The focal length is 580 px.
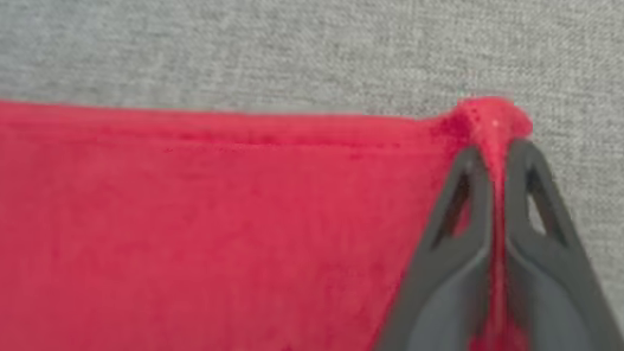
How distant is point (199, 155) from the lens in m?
0.115

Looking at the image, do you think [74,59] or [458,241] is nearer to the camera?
[458,241]

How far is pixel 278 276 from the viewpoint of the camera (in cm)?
10.6

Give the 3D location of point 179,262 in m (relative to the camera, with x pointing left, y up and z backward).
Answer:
(0.021, -0.014, -0.110)

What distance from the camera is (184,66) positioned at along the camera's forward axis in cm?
12.1

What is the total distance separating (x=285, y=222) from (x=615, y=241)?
6.1cm

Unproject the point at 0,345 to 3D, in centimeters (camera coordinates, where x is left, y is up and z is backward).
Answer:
(4.8, -2.7, -11.1)

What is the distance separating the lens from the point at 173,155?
0.115m

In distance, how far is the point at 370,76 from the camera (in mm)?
115

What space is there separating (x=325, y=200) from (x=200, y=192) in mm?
22

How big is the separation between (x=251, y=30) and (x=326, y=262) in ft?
0.160

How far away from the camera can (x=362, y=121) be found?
11.3 centimetres

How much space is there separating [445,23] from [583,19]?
30mm

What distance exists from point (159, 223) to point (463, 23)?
0.223 ft

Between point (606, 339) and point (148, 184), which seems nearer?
point (606, 339)

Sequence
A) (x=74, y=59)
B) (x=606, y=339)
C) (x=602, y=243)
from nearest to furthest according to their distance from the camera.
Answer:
(x=606, y=339) → (x=602, y=243) → (x=74, y=59)

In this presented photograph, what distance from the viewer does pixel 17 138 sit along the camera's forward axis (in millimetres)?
121

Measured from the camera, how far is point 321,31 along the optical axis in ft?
0.390

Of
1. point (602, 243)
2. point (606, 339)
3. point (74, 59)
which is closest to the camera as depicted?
point (606, 339)

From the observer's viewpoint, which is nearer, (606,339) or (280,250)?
(606,339)

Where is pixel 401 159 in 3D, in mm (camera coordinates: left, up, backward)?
(-17, 3, -109)

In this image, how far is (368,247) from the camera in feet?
0.344
